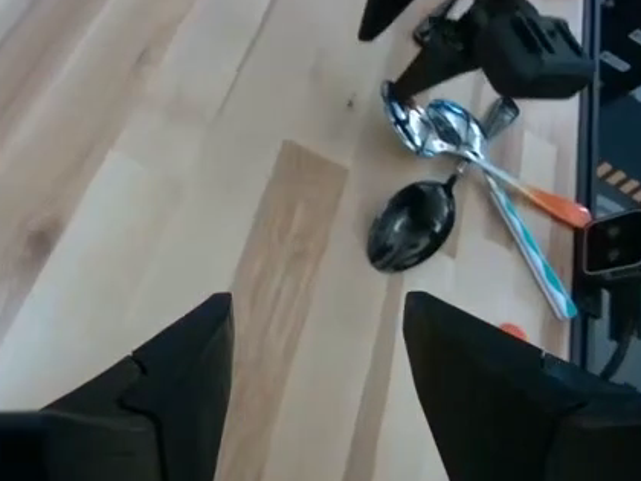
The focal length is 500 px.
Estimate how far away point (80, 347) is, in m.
0.231
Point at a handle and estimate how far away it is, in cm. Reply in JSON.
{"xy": [560, 300], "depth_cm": 33.3}
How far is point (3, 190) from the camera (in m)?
0.242
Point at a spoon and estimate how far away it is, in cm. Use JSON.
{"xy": [438, 130], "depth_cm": 34.5}
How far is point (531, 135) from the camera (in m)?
0.390
